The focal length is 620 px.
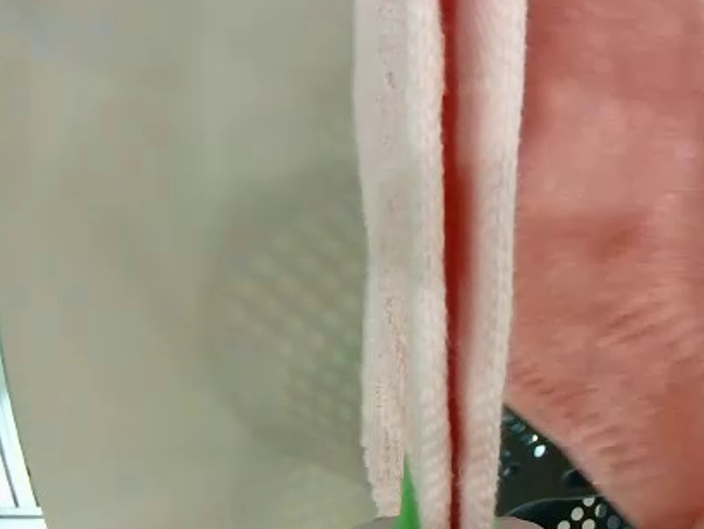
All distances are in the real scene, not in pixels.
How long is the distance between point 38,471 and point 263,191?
1.080ft

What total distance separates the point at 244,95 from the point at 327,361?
0.23 meters

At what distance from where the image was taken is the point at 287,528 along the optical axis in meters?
0.56

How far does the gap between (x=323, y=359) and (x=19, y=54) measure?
1.182ft

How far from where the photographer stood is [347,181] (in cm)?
49.6

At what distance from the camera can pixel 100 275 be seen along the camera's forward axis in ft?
1.57

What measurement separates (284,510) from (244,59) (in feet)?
1.32

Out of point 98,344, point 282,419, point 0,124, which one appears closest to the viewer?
point 0,124

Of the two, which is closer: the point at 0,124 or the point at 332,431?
the point at 0,124

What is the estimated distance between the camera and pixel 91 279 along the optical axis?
1.568ft

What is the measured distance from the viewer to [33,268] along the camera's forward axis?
18.37 inches

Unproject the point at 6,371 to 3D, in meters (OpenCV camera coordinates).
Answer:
(-0.304, 0.086, 0.481)

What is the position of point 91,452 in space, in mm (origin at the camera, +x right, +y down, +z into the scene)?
(-237, 163, 511)

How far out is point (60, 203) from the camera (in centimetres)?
46.0

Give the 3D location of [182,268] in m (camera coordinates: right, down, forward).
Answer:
(-0.136, 0.002, 0.489)

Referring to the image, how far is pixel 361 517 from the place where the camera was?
1.882 feet

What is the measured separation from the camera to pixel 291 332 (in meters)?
0.52

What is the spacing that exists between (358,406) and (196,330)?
0.16 metres

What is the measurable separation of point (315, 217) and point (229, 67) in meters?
0.14

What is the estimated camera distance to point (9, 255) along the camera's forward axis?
1.511 feet

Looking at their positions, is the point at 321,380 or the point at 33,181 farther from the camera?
the point at 321,380

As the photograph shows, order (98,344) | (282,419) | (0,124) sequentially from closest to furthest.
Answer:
(0,124) < (98,344) < (282,419)

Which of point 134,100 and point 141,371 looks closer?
point 134,100
